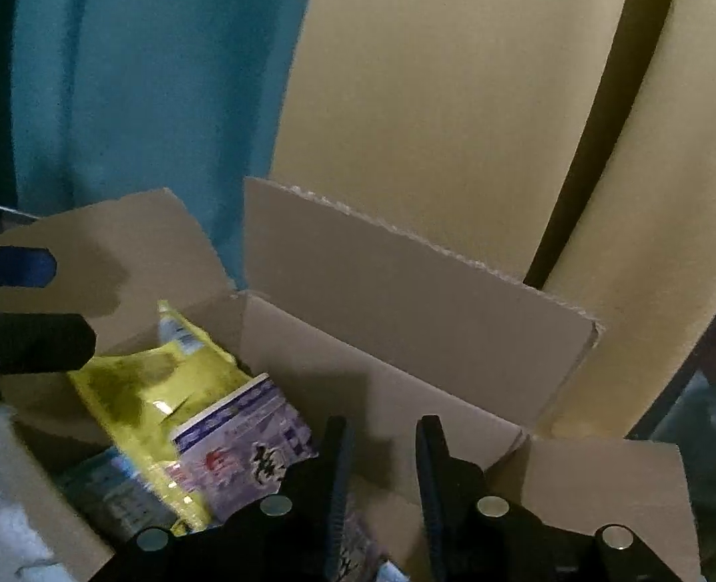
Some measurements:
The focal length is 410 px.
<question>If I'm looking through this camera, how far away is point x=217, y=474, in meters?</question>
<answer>Around 0.199m.</answer>
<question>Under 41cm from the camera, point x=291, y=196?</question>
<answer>yes</answer>
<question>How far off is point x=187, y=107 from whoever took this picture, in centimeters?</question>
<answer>Maybe 29.2cm.</answer>
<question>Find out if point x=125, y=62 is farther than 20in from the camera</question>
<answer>no</answer>
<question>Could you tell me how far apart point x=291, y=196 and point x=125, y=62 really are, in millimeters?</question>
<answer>Roughly 181mm in a straight line.</answer>
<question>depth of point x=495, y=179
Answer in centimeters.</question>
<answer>Its depth is about 21.1cm.</answer>
